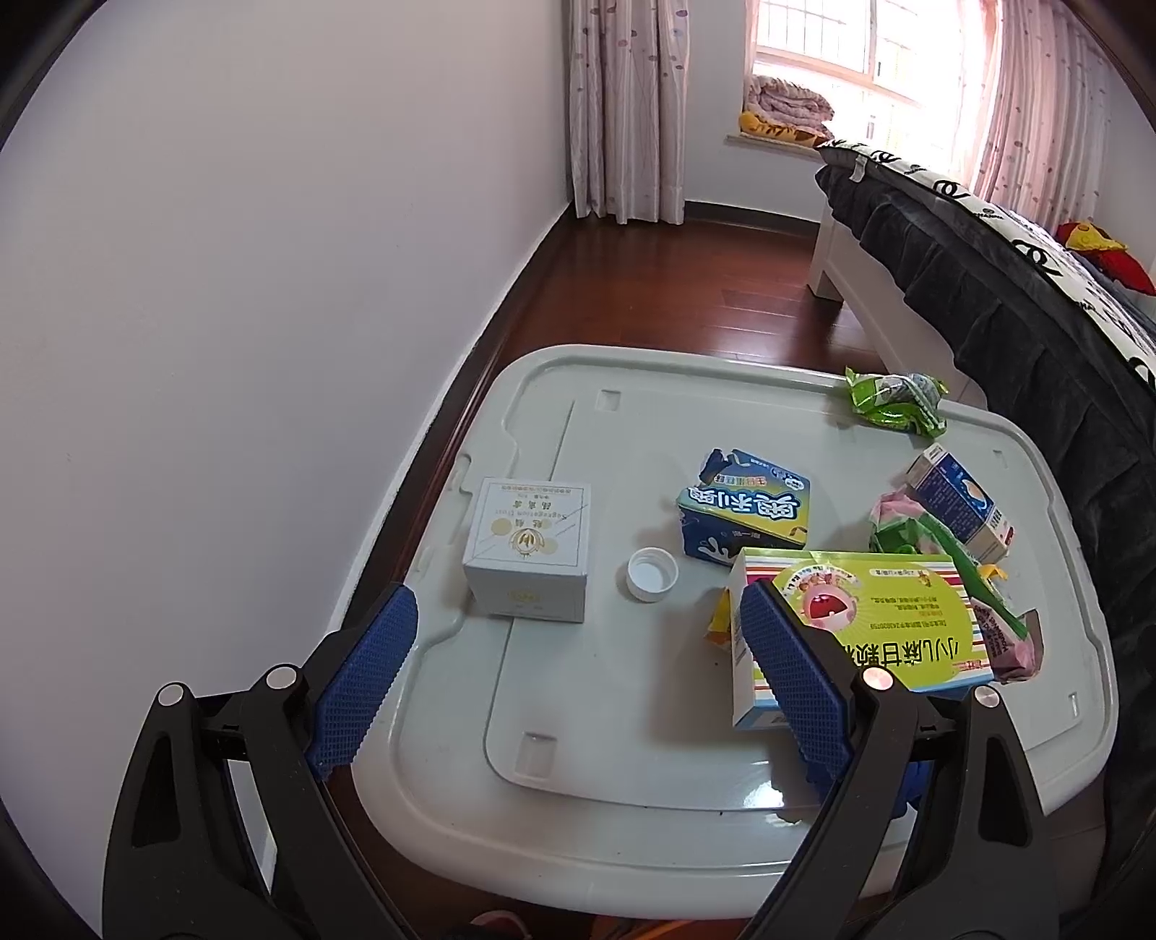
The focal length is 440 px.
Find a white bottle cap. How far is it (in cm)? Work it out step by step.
Location: (652, 572)
Edge pixels: (630, 558), (670, 589)
Size in pixels = sqrt((670 - 630)**2 + (589 - 558)**2) = 51 px
True size ~ 3.3 cm
Distance = focal length * true size / size in pixels = 440 * 3.3 / 51 = 28.5 cm
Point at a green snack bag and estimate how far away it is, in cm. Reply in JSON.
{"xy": [896, 398], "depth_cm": 34.0}
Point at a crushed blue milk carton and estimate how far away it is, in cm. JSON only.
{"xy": [745, 514], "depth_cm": 25.0}
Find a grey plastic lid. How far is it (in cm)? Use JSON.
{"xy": [651, 724], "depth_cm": 21.1}
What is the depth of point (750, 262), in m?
1.435
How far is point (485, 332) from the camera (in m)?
0.973
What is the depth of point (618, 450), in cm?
34.5
